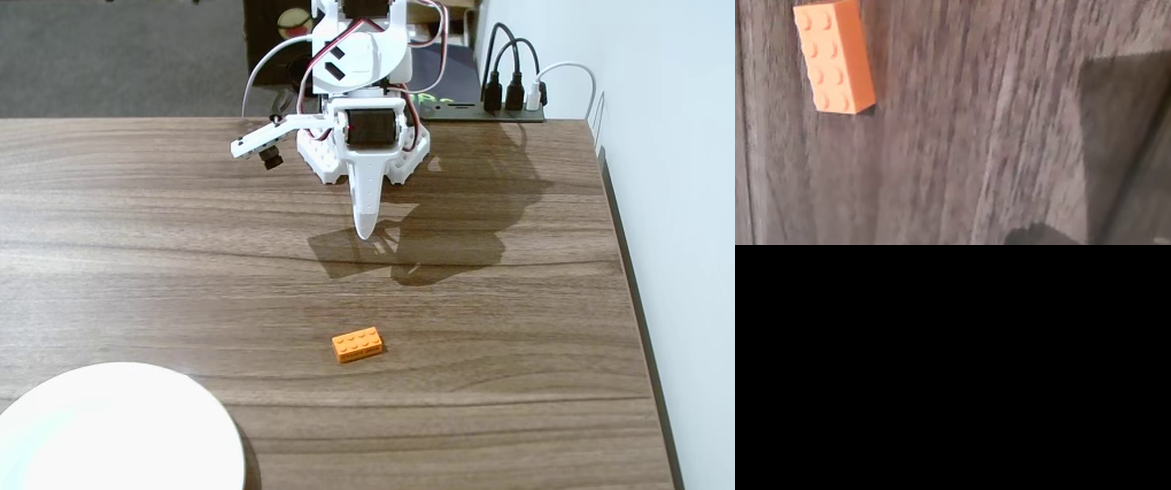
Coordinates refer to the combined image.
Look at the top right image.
Width-wise, the lego block at [834, 55] comes in at 2.0 centimeters.
The length of the lego block at [834, 55] is about 3.4 centimeters.
Looking through the camera, the lego block at [834, 55] is about 14.2 centimeters away.
